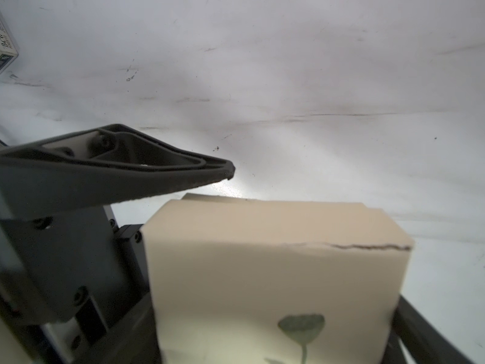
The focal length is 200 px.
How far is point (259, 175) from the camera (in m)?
0.253
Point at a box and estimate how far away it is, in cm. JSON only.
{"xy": [276, 280], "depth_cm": 6.8}
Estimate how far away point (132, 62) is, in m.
0.258
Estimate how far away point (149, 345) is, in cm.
6.9
